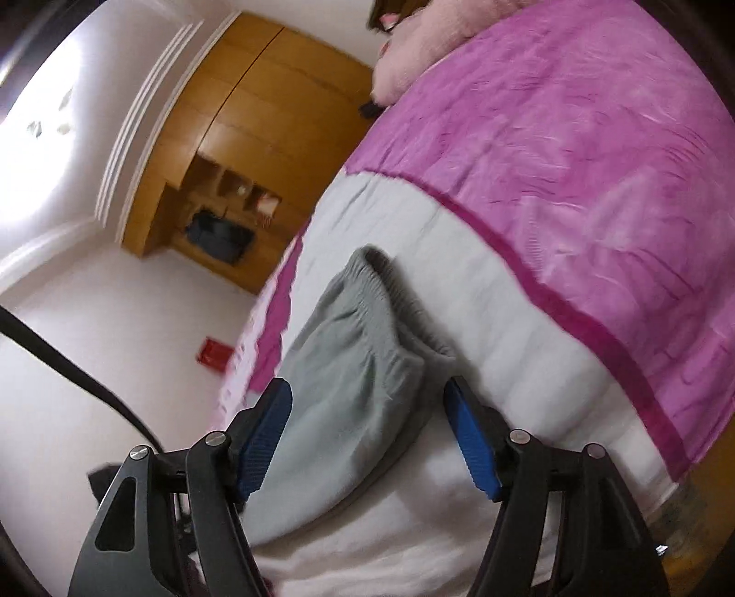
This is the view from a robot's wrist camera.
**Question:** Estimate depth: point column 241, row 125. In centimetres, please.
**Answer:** 218.8 cm.

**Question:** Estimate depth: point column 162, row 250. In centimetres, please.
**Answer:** 308.8 cm.

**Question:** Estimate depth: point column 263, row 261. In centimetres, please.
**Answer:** 353.2 cm.

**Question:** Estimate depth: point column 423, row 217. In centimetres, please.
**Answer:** 20.9 cm.

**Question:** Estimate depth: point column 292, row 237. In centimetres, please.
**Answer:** 310.5 cm.

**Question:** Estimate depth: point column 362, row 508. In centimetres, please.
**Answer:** 12.4 cm.

